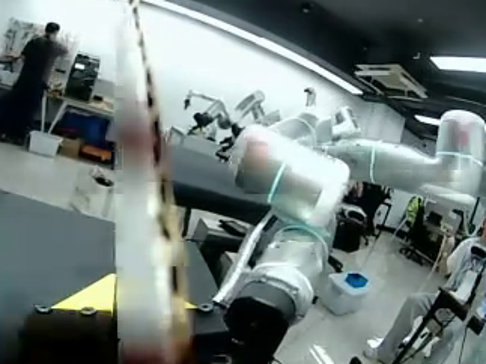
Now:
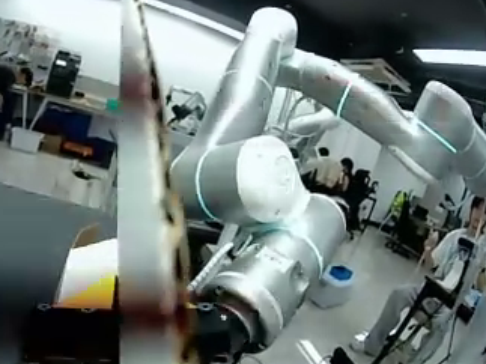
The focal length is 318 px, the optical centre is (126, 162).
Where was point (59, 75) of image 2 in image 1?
[78, 79]
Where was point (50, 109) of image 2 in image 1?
[69, 112]
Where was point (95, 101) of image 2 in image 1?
[113, 105]
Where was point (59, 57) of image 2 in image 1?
[78, 61]
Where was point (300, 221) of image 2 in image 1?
moved
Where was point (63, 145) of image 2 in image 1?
[82, 149]
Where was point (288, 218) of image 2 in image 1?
moved
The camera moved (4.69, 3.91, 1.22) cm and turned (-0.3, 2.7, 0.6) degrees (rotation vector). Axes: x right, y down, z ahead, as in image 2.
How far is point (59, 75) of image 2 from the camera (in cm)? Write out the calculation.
In image 1: (78, 79)
Lens distortion: small
Corrected for the turn = (78, 79) rotated by (0.3, -2.7, -0.6) degrees = (62, 77)
Parallax in x = 62 − 59 = 3 px, too small to triangulate
Depth by eye ≈ 419.8 cm
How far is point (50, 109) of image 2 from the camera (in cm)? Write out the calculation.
In image 1: (69, 112)
Lens distortion: small
Corrected for the turn = (69, 112) rotated by (0.3, -2.7, -0.6) degrees = (53, 110)
Parallax in x = 53 − 50 = 3 px, too small to triangulate
Depth by eye ≈ 435.5 cm
